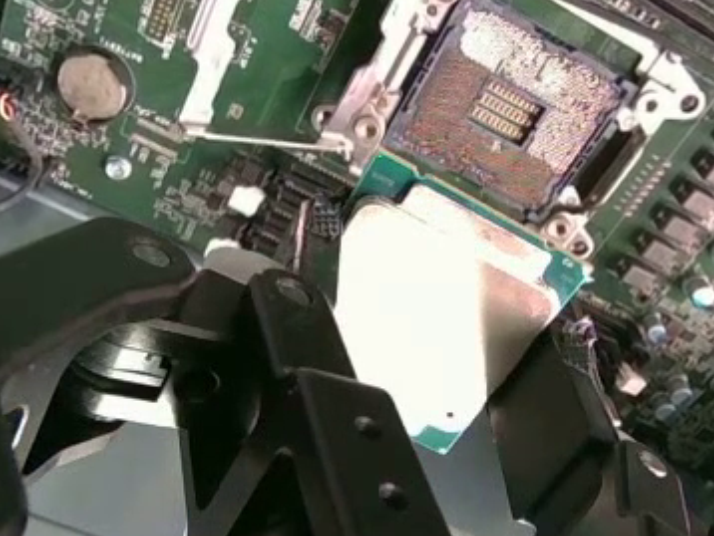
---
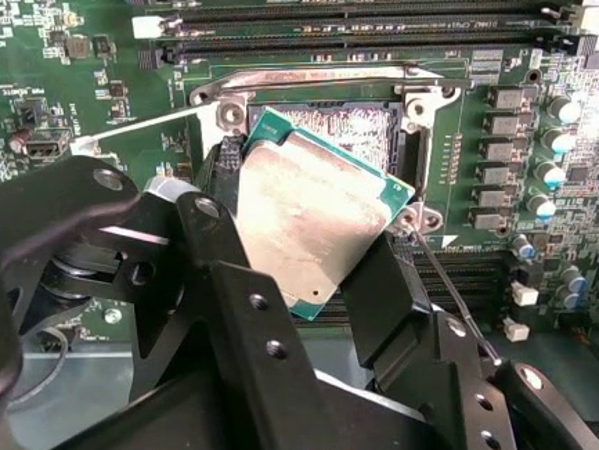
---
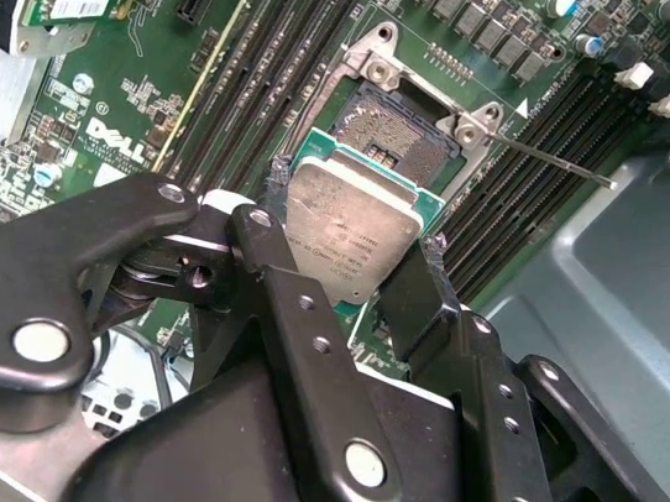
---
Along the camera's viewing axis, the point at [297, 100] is 200mm out.
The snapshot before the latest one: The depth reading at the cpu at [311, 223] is 150mm.
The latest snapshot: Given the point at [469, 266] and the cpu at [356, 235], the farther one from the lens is the point at [469, 266].
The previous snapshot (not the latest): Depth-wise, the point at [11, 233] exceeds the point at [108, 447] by 20mm.
